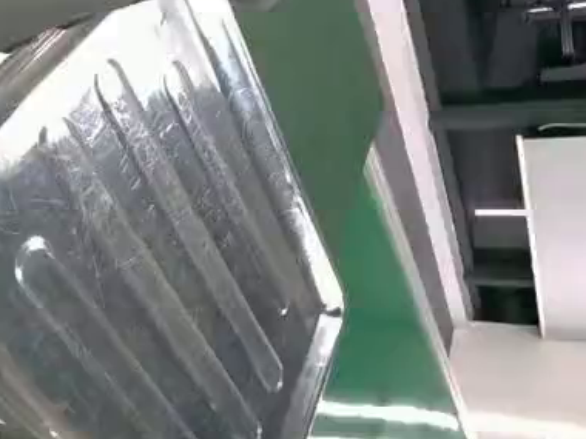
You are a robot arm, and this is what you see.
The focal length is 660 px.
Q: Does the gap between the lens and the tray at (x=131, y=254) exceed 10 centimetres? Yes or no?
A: yes
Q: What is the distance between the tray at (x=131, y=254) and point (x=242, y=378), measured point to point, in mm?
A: They're about 116 millimetres apart.
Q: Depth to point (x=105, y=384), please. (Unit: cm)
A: 26.6 centimetres, roughly.
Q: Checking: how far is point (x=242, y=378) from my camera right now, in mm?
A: It's roughly 362 millimetres from the lens.
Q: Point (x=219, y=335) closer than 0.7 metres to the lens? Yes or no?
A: yes
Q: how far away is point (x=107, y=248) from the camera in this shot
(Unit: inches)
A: Roughly 10.4 inches.
